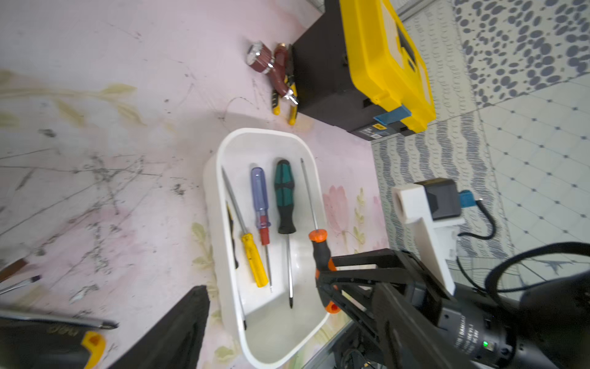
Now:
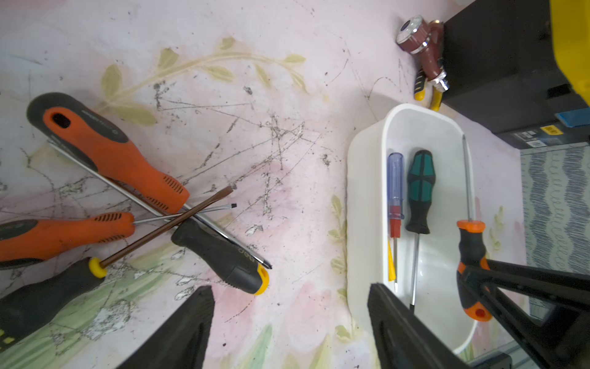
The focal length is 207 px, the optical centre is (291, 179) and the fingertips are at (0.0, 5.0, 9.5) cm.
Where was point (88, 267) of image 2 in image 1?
out of view
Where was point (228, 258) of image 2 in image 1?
[28, 347]
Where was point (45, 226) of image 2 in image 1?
out of view
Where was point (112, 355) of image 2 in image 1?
out of view
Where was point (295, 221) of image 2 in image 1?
[146, 264]
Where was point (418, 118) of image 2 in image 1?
[263, 137]
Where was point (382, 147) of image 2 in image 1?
[217, 174]
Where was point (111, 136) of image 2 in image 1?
out of view
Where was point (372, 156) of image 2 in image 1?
[215, 183]
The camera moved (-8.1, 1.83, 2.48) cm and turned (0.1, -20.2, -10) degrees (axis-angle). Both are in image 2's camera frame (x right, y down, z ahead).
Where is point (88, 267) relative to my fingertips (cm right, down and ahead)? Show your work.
Same point in image 1: out of view, so can't triangulate
Depth by eye: about 13.1 cm
Right of the camera: about -12.8 cm
Down from the camera: about 5.2 cm
Offset = (right, down, depth) - fingertips = (-12.8, 5.2, 13.1) - (0.0, 5.0, 9.5) = (-12.8, 0.2, 3.6) cm
Between the fingers? no
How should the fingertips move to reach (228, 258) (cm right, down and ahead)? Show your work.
Same point in image 1: (28, 347)
Lens distortion: small
With the camera's turn undone = (28, 347) rotated by (-0.1, 20.2, 10) degrees = (148, 270)
Shift in x = 148 - 228 = -80 px
Pixels from centre = 148 - 291 = -143 px
Depth = (focal length * move right - pixels from centre * move ahead) / shift = (207 * (-8.1) - (-143) * 2.48) / (-80) = (-1676.7 - (-354.64)) / (-80) = -1322.06 / (-80) = 16.5 cm
Right of the camera: about -5.0 cm
Down from the camera: about 5.9 cm
Offset = (right, down, depth) - fingertips = (-5.0, 5.9, 16.5) - (0.0, 5.0, 9.5) = (-5.0, 0.9, 7.0) cm
Between the fingers? no
